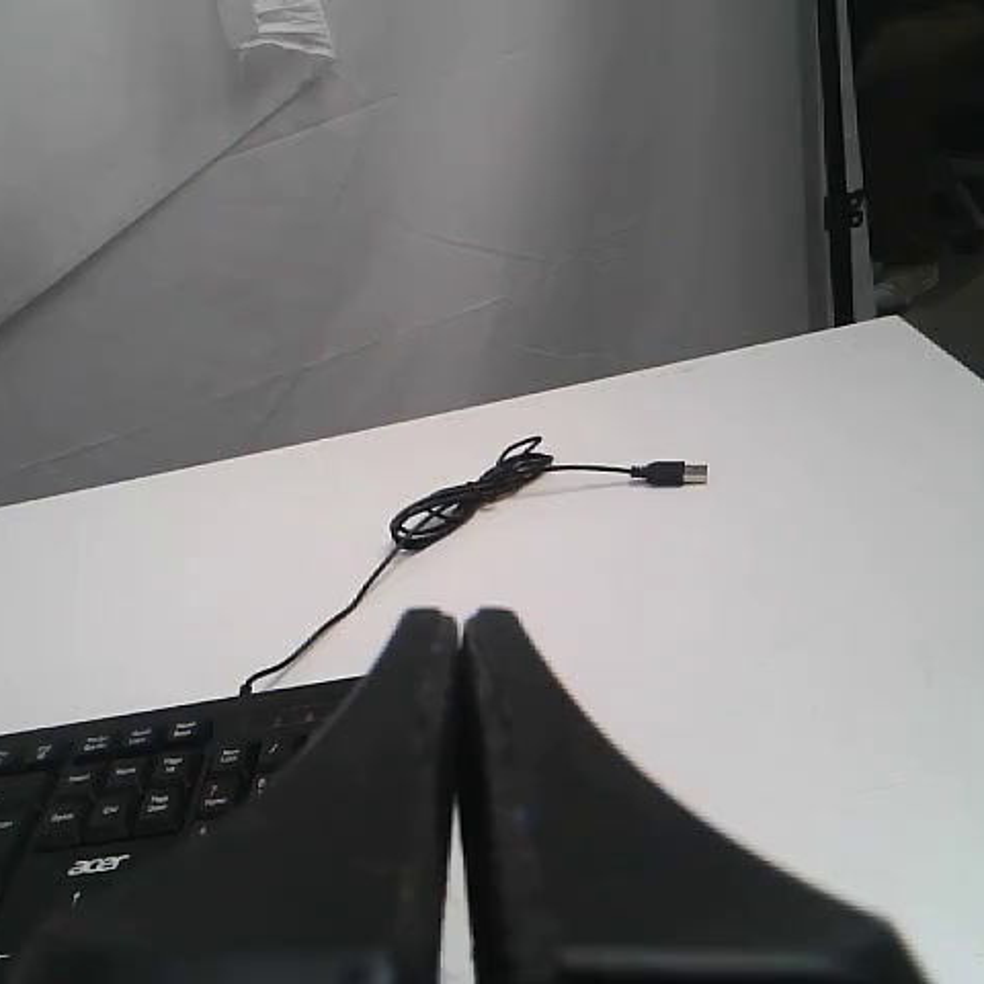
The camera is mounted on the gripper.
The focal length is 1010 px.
**How far is the keyboard near x=17, y=831 displaced sideways from the gripper fingers (metres)? Answer in JSON. Use signs: + is right.**
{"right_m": -0.159}

**How far must you still advance to be level with the keyboard near x=17, y=831 (metres)? Answer in JSON.**
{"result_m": 0.209}

**on the wrist cam picture how far up or down is the keyboard near x=17, y=831 from where the fingers aim
Measure in metres. Answer in JSON. Use signs: + is down.**
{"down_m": 0.194}

